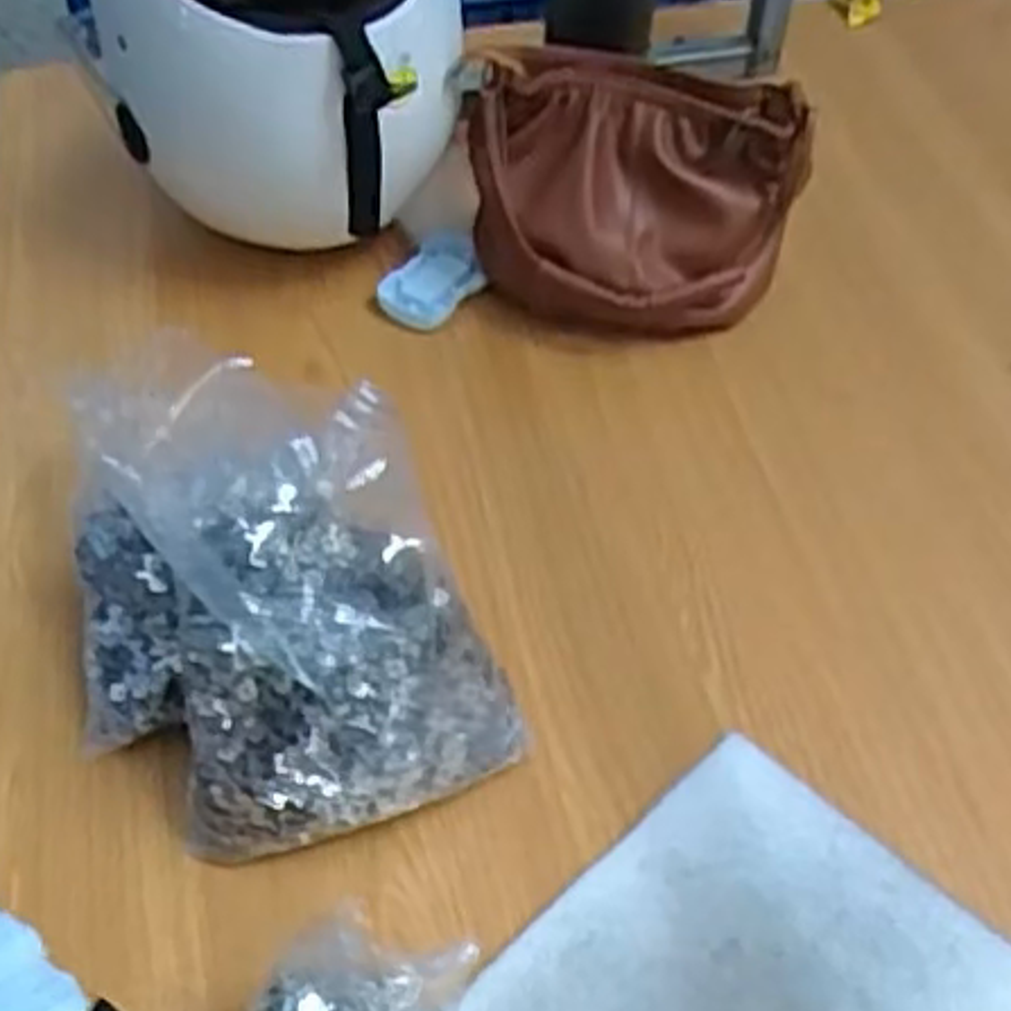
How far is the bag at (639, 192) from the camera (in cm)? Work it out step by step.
Edge pixels: (467, 153), (813, 153)
Physical size ≈ 23.1 cm
Apparent size = 813 − 467 = 346 px
Focal length ≈ 1300 px
Distance from the camera = focal length × physical size / apparent size = 1300 × 23.1 / 346 = 86.8 cm
